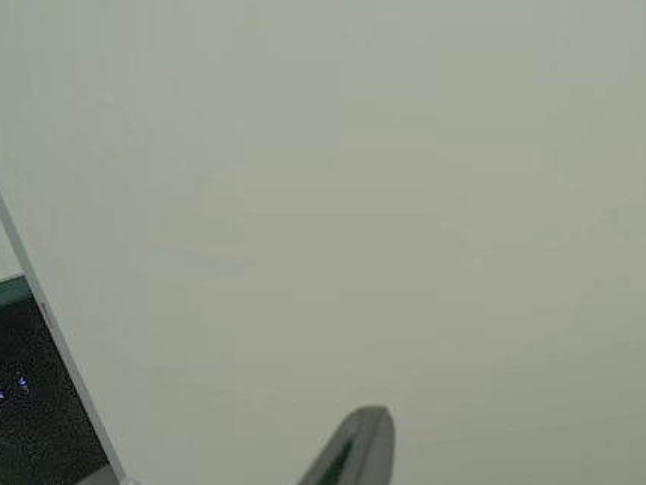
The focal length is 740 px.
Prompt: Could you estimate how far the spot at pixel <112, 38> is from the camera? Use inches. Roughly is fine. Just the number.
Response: 34

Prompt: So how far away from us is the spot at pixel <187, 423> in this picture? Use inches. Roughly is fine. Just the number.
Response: 39

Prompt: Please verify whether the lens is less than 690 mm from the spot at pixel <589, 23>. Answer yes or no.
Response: yes

